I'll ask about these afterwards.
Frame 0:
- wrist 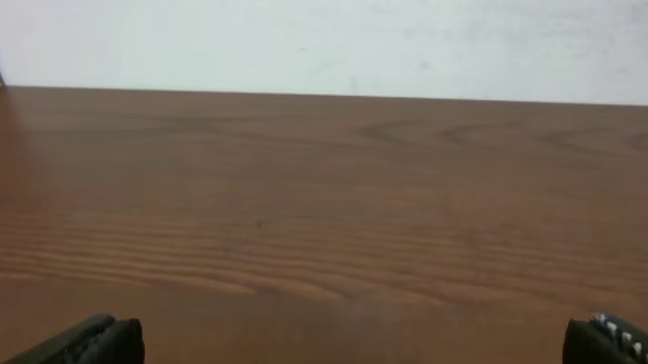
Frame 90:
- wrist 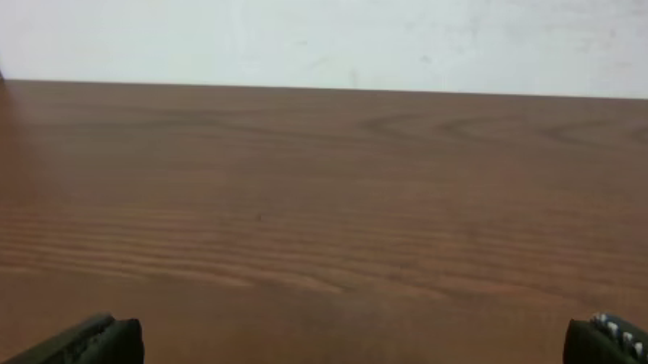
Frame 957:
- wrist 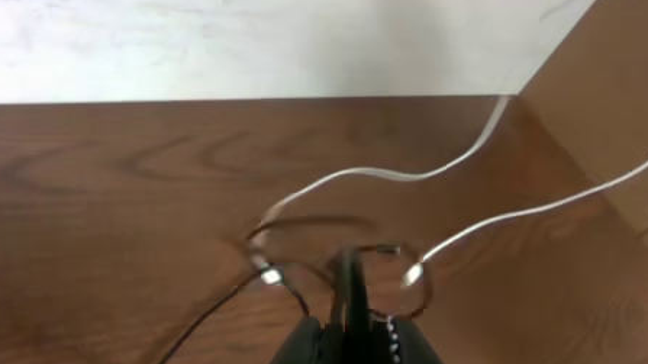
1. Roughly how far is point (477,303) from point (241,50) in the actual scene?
Best guess: 18.2 inches.
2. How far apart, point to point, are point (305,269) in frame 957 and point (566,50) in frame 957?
Somewhere around 31.4 inches.
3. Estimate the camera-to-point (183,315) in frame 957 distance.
I'd say 18.5 inches.
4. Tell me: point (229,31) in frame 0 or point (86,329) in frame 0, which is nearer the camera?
Point (86,329) in frame 0, it seems.
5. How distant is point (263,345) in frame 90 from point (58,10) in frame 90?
I get 21.4 inches.
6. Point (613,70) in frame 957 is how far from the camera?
About 35.7 inches.
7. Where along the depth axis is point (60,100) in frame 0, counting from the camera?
It's roughly 24.9 inches from the lens.
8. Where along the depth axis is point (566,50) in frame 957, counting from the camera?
Its depth is about 38.8 inches.
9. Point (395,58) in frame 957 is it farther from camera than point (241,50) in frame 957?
yes
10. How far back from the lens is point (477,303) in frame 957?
I'd say 24.6 inches.
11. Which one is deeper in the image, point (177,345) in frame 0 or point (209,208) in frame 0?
Farther: point (209,208) in frame 0
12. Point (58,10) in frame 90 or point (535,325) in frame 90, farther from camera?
Farther: point (58,10) in frame 90
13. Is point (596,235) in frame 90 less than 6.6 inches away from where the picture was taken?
no
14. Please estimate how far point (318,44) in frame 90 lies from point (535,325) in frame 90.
Somewhere around 16.6 inches.
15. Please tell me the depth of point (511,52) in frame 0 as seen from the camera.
I'd say 21.9 inches.
